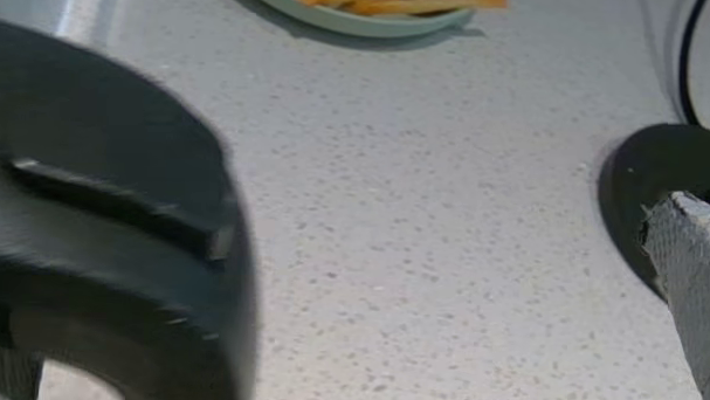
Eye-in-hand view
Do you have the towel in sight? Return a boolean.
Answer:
false
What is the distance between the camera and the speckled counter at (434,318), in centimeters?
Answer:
35.7
